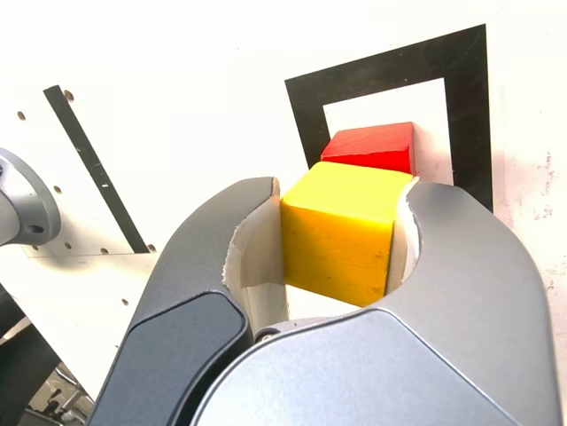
> Compared with the narrow black strip at [96, 177], is the yellow cube at [338, 229] closer to the camera? Answer yes or no.
Yes.
> Which sits closer to the camera, the red cube at [374, 147] or the spot at [234, 101], in this frame?
The red cube at [374, 147].
> In this picture, how far from the camera is the spot at [492, 89] in cm?
16 centimetres.
> quick q: the spot at [148, 315] farther from cam than the spot at [159, 189]? Answer yes or no.
No.
